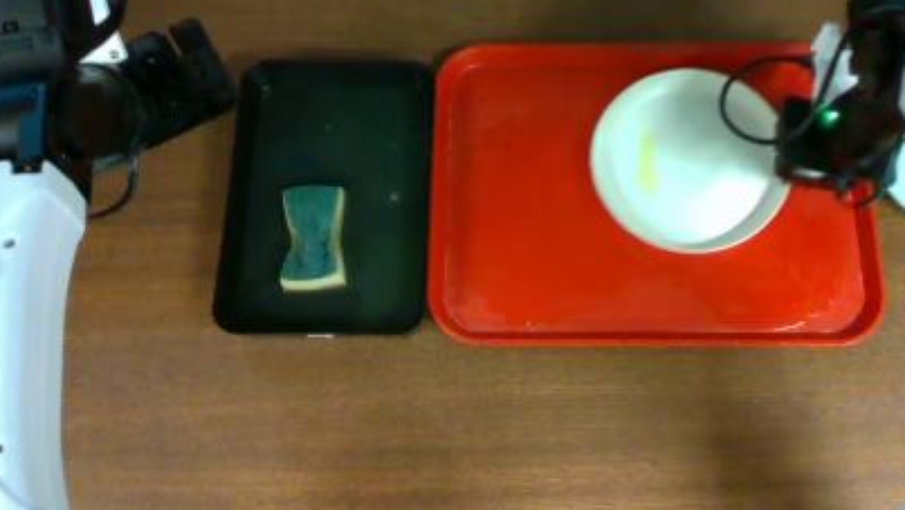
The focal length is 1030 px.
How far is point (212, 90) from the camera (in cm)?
69.1
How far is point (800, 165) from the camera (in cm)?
84.0
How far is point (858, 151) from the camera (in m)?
0.809
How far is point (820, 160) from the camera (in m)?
0.845
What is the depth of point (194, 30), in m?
0.692
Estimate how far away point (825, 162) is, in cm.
84.5
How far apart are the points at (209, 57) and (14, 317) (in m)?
0.282
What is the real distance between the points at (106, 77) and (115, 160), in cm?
7.9
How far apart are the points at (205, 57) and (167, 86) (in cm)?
3.4
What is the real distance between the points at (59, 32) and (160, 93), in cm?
12.9
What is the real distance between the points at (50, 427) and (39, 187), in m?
0.108
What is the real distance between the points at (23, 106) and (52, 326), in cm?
10.6
